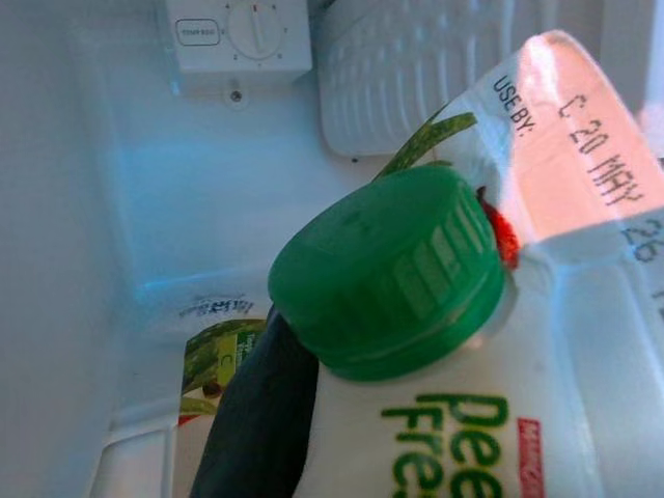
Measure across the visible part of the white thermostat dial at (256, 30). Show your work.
Actual size ≈ 3.3 cm
Edge pixels: (227, 23), (282, 37)
Size in the image = √((282 − 227)² + (37 − 23)²) = 57 px
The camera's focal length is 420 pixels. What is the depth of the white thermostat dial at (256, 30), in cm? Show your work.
Depth = focal length × actual size ÷ size in the image = 420 × 3.3 ÷ 57 = 24.3 cm
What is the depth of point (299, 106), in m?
0.315
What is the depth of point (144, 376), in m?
0.222
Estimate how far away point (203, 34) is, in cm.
24.7
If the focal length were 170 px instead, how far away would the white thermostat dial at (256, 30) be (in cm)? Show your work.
Depth = focal length × actual size ÷ size in the image = 170 × 3.3 ÷ 57 = 9.8 cm
